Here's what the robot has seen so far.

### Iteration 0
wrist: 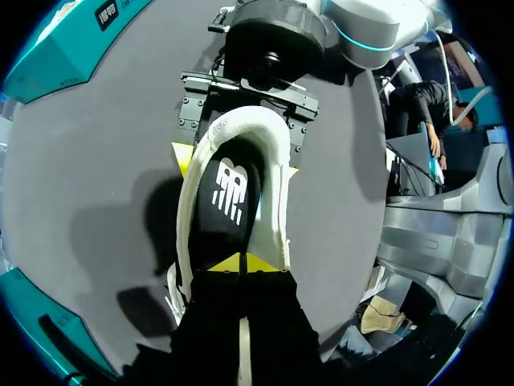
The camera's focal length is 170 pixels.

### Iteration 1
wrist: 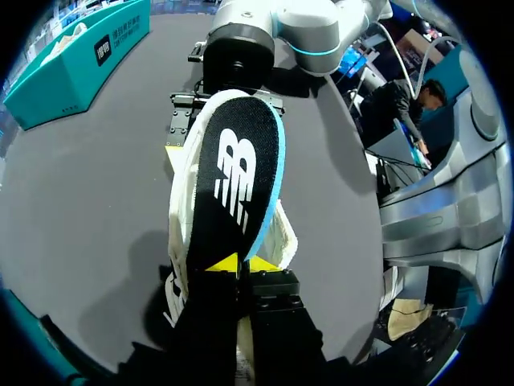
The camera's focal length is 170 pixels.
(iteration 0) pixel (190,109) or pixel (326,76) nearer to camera pixel (190,109)
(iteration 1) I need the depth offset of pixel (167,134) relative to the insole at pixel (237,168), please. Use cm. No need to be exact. 11
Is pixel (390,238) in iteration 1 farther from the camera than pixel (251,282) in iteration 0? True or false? True.
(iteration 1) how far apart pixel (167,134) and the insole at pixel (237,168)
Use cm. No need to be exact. 17
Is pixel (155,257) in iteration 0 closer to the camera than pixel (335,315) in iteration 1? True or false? True.
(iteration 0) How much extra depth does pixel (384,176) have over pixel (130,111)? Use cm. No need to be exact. 14
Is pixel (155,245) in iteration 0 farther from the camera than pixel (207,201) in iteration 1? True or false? True.
